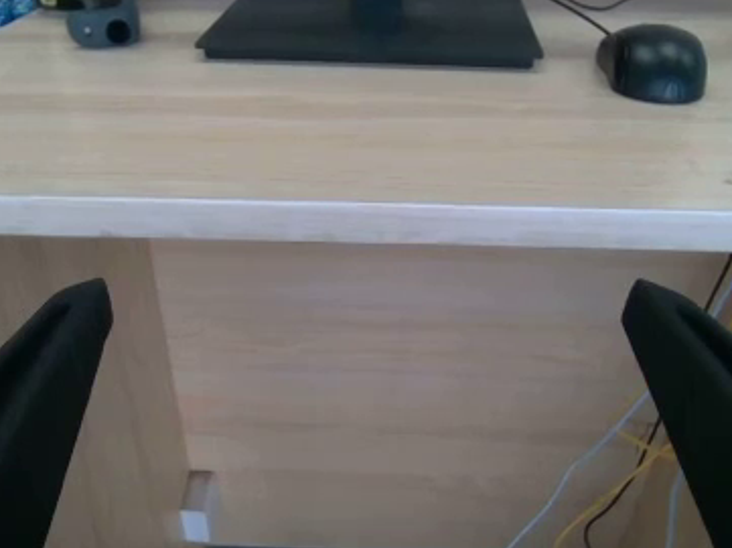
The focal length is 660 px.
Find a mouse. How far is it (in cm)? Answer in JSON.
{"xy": [651, 59], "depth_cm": 37.2}
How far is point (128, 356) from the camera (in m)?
0.773
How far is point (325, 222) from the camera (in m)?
0.290
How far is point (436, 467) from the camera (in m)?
1.064
